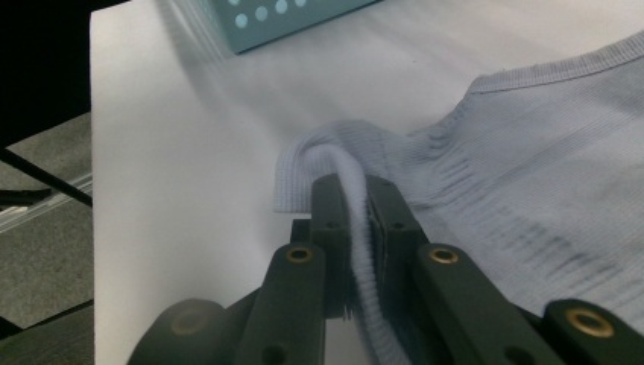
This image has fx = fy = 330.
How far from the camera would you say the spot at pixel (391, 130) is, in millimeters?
176

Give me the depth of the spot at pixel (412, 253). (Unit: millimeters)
78

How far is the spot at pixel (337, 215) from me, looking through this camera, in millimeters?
85

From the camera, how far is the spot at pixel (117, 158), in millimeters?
194

